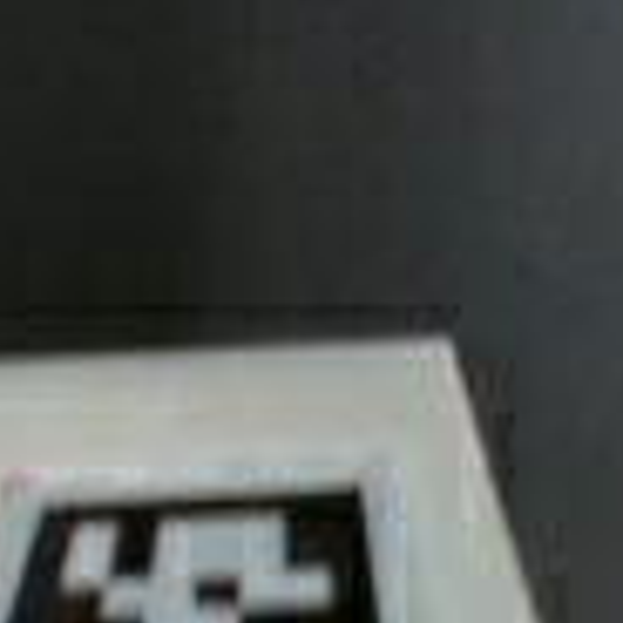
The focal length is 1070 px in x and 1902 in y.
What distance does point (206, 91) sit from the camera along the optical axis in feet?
0.35

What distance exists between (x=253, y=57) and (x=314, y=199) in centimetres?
1.0

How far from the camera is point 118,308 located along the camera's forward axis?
111mm

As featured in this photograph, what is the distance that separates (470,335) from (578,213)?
0.01 metres

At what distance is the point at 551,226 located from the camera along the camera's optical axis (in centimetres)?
11.2

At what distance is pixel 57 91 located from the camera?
0.11 metres

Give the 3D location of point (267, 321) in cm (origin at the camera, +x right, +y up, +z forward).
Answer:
(-0.5, -0.1, 11.2)

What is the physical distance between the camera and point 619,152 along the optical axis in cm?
11.1

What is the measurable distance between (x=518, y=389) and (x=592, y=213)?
0.01 metres

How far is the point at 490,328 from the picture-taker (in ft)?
0.37

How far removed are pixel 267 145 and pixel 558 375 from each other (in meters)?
0.03

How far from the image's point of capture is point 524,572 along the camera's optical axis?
11.7 centimetres

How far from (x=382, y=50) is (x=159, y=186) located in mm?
24

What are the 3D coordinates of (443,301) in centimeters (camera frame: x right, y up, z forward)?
(1.4, 0.1, 11.2)

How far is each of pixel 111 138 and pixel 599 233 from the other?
0.05m

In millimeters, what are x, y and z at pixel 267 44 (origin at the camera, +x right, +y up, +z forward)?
(-4, 15, 108)

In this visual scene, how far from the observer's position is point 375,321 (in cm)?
11.2

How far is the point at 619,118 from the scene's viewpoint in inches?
4.36
